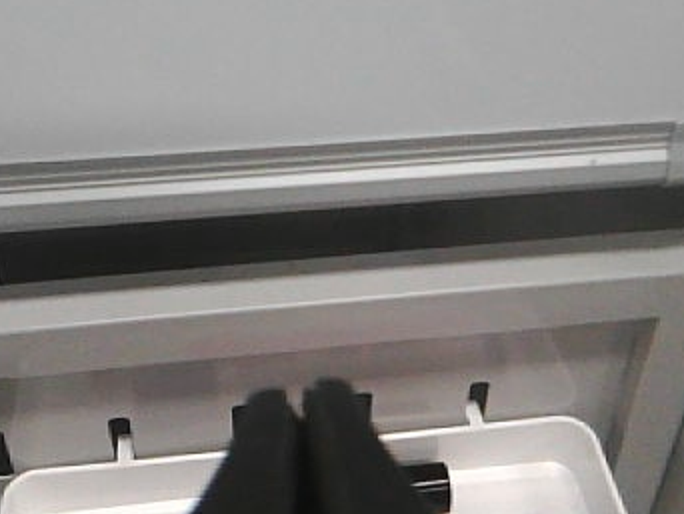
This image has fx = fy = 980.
Q1. Is the spot at pixel (x=247, y=35) farther from the camera than the spot at pixel (x=361, y=511)? Return JSON.
A1. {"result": true}

Q2. Pick the nearer of the spot at pixel (x=247, y=317) and the spot at pixel (x=543, y=503). Return JSON.
A2. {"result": "spot at pixel (x=247, y=317)"}

Q3. Now find how far the spot at pixel (x=133, y=359) is from the spot at pixel (x=247, y=35). Report lengths in mm. Return JSON.
A3. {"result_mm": 114}

